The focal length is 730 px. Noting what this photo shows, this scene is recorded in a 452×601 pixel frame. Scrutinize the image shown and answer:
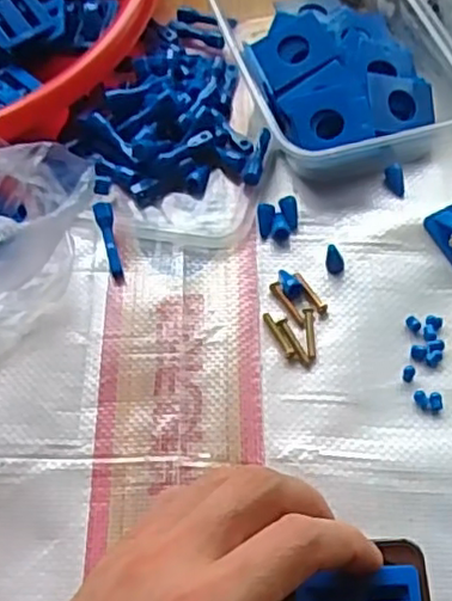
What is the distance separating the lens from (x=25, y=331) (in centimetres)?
35.0

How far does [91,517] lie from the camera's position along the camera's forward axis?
0.300 m

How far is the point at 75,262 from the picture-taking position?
37.9 cm

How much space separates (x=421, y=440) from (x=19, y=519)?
17.5cm

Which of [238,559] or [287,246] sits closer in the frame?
[238,559]

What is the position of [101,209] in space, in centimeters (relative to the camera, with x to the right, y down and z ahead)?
(-6.3, -4.6, 38.0)

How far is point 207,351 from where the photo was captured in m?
0.340

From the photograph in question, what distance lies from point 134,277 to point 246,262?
0.057 meters

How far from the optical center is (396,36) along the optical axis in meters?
0.434

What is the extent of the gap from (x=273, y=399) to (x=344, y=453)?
0.134 ft

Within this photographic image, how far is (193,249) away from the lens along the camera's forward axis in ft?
1.241

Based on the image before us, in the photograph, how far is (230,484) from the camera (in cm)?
24.3

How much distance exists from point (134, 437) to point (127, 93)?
0.196m

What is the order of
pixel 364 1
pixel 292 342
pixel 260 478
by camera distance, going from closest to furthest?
pixel 260 478, pixel 292 342, pixel 364 1

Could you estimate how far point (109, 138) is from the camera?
0.403 m

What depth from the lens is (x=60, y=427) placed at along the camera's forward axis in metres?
0.326

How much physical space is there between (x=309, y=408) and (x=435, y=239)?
0.371 feet

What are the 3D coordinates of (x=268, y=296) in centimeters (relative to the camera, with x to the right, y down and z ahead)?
(2.1, -0.1, 35.6)

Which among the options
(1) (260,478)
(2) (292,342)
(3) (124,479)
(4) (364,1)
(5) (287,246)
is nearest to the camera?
(1) (260,478)

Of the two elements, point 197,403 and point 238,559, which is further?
point 197,403

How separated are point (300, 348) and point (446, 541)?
0.353 feet

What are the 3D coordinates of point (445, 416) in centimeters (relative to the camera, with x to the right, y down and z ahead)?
(9.7, 5.1, 31.4)

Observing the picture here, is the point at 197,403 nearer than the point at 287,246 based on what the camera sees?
Yes
